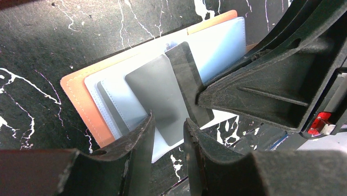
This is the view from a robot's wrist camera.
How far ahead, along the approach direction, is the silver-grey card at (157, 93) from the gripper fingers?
0.5 in
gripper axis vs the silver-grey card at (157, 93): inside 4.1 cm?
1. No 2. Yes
2
